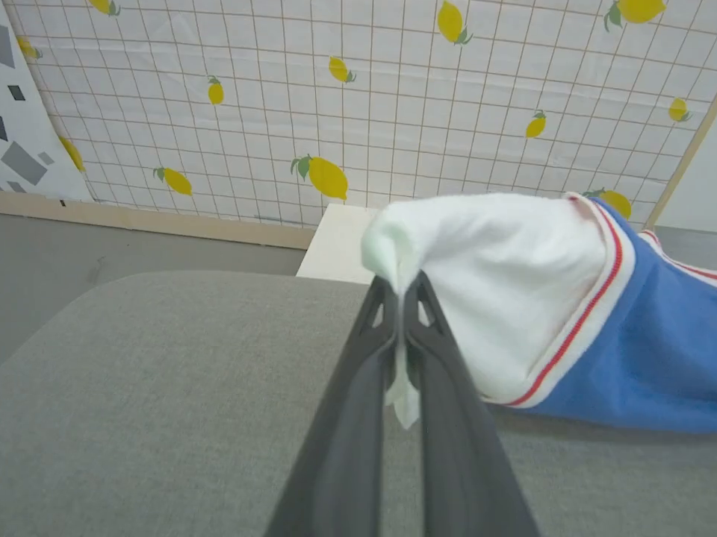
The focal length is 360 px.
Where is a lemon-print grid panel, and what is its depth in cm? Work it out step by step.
Pixel: (358, 112)
Edges: (51, 113), (706, 113)
Apparent span = 706 - 51 = 655 px
Real span ≈ 124.3 cm
Depth = focal length * real span / apparent span = 360 * 124.3 / 655 = 68.3 cm
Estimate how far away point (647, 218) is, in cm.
73.9
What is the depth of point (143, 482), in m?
0.17
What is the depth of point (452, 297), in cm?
12.5
